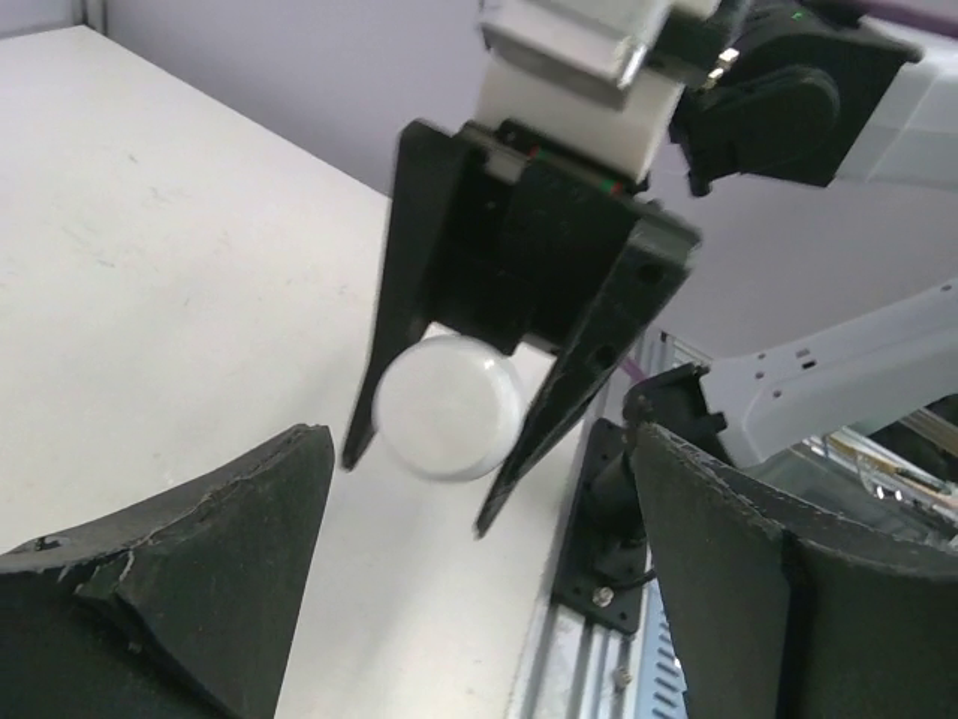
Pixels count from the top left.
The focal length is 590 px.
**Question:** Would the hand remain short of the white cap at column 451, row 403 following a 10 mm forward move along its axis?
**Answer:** yes

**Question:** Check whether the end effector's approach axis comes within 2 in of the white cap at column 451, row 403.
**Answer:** yes

